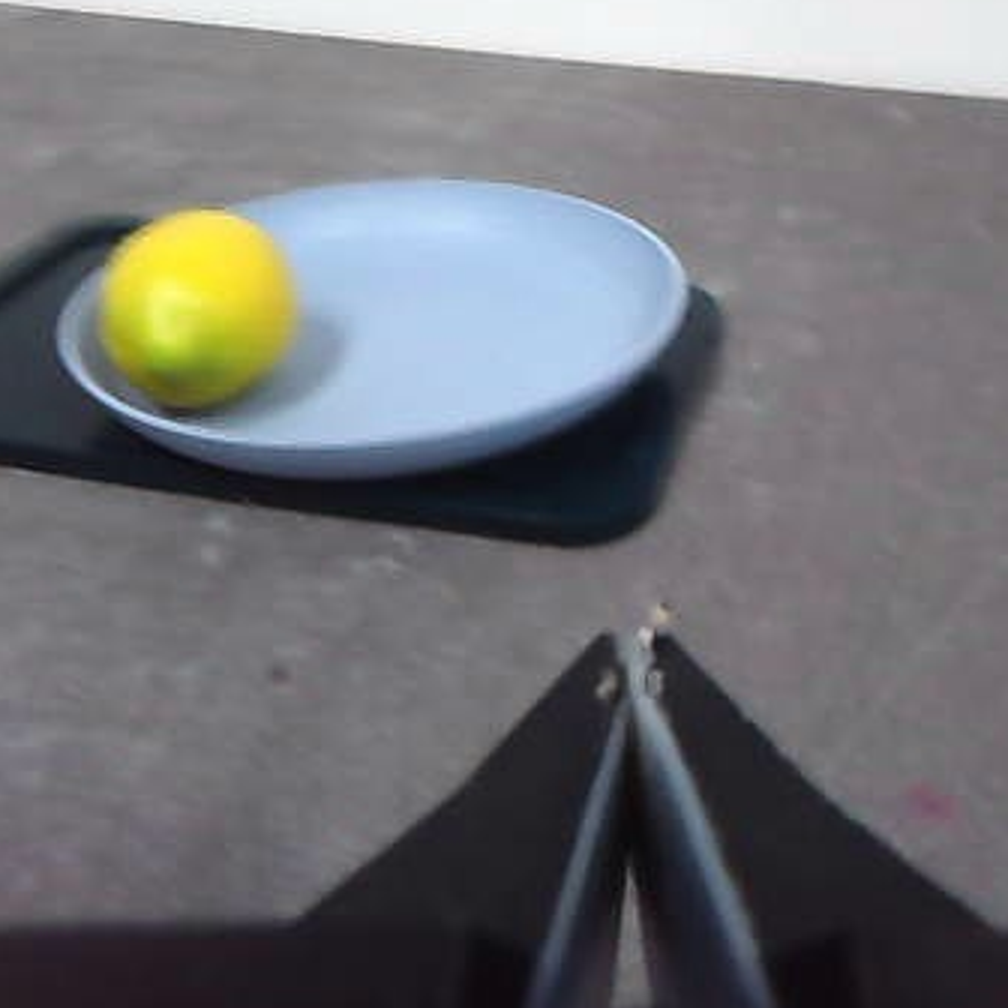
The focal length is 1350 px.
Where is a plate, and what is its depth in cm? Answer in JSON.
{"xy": [475, 337], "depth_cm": 46.3}
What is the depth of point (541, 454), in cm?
41.1
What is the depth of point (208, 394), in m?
0.405
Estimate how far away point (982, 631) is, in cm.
35.7
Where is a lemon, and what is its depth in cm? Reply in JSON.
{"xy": [199, 304], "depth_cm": 39.4}
